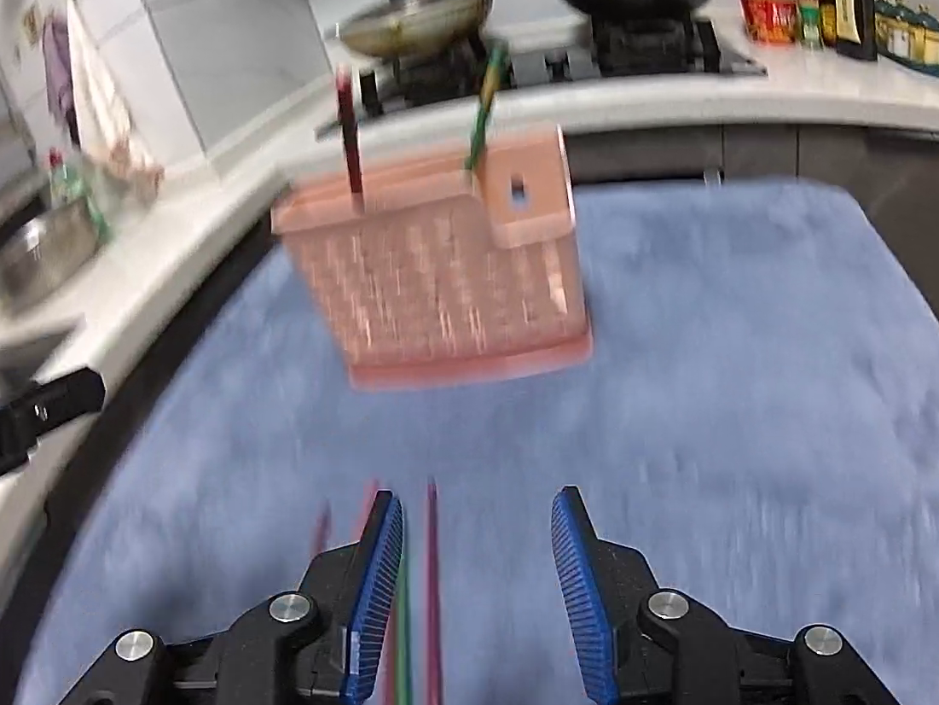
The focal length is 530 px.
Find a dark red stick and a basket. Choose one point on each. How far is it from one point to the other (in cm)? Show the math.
Dark red stick: pixel (437, 671), depth ≈ 23.3 cm
Basket: pixel (451, 278), depth ≈ 32.1 cm
Offset across the image ≈ 20.6 cm
Depth offset = 32.1 − 23.3 = 8.8 cm
Distance = √(offset across the image² + depth offset²) = √(20.6² + 8.8²) = 22.4 cm
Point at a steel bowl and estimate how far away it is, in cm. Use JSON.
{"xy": [57, 243], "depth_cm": 63.8}
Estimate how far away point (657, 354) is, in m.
0.350
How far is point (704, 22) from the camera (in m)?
0.688
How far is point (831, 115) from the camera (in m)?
0.550
